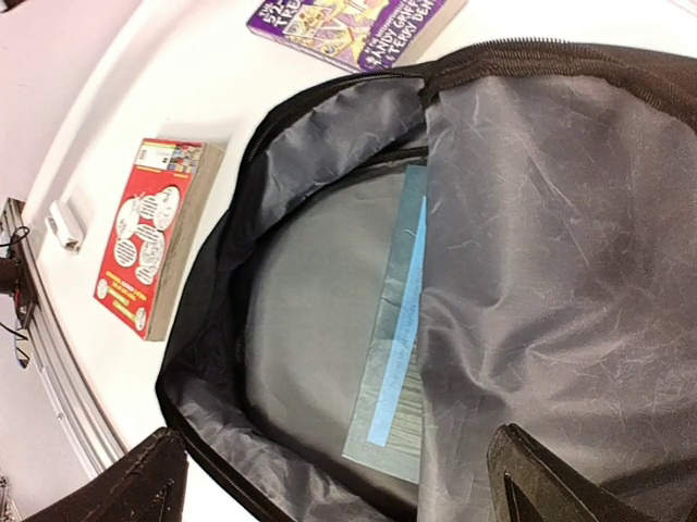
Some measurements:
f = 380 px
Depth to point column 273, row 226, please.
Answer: 0.276 metres
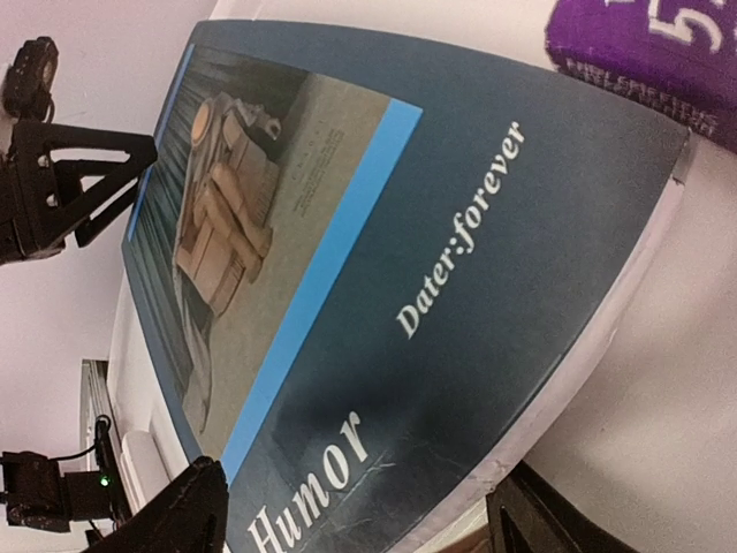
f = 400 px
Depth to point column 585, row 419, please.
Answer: 0.080 metres
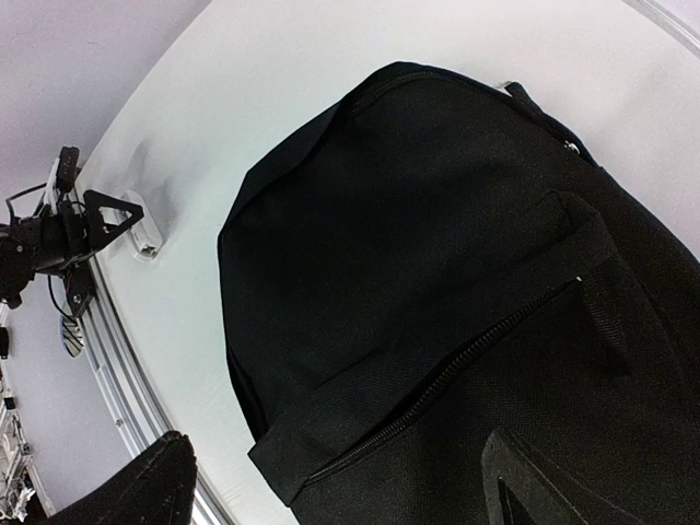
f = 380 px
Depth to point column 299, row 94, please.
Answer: 0.380 metres
